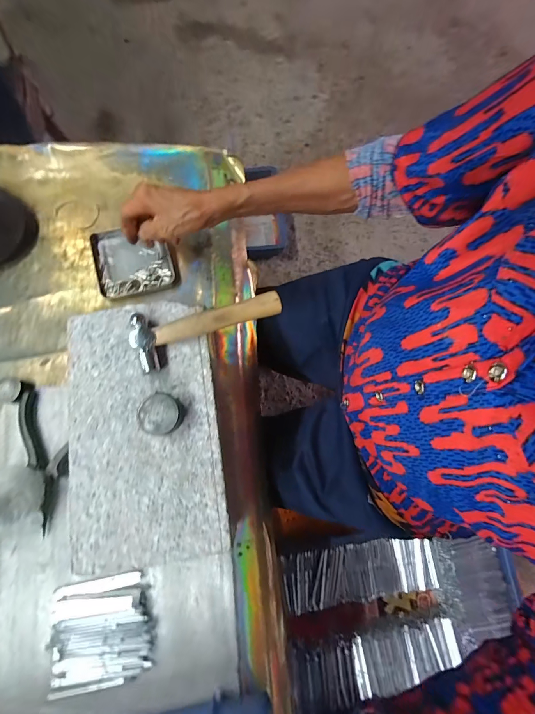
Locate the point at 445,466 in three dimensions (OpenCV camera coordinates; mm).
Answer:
(137, 84, 241)

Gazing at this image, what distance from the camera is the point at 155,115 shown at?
124.3 cm

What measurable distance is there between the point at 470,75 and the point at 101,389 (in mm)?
1707

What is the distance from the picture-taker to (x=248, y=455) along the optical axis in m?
0.388

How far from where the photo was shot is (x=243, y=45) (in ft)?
4.059

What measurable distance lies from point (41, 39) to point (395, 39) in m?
1.485

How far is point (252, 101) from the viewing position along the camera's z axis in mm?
1195

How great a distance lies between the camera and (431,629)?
1.809 feet

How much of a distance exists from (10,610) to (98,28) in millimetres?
1975

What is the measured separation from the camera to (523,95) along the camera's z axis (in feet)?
0.614

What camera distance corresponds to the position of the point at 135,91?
1.181 m

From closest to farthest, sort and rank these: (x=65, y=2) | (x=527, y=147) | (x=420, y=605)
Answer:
1. (x=527, y=147)
2. (x=420, y=605)
3. (x=65, y=2)

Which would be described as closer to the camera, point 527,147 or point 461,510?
point 527,147

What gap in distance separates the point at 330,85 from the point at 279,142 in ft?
1.059

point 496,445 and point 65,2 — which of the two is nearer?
point 496,445

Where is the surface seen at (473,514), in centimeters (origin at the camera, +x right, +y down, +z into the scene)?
(16.1, 12.3, 24.4)

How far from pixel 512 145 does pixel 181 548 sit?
1.280ft

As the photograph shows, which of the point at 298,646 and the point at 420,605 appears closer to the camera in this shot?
the point at 298,646

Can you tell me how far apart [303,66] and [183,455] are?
1.580m

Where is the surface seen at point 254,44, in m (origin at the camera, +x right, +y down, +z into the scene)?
(-0.053, -1.260, 1.256)

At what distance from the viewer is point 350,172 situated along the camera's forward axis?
318mm

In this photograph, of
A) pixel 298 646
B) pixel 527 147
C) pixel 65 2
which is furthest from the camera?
pixel 65 2

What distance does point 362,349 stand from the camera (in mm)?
347
